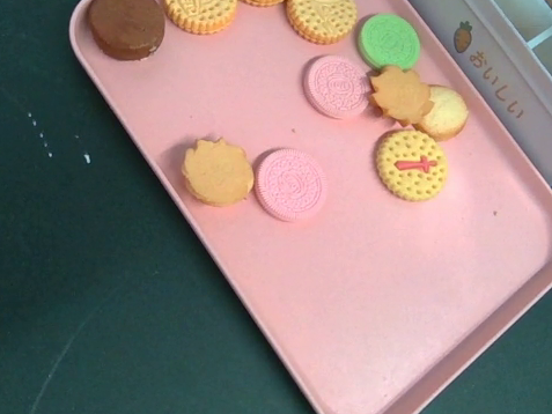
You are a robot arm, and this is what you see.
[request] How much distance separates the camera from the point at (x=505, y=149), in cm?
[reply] 36.4
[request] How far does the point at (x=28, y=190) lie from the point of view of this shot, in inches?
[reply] 10.3
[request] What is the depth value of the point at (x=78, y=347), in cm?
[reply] 24.8
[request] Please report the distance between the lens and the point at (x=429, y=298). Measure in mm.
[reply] 320
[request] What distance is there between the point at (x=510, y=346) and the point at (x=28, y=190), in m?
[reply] 0.304
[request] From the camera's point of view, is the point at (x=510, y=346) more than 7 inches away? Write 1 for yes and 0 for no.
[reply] 1
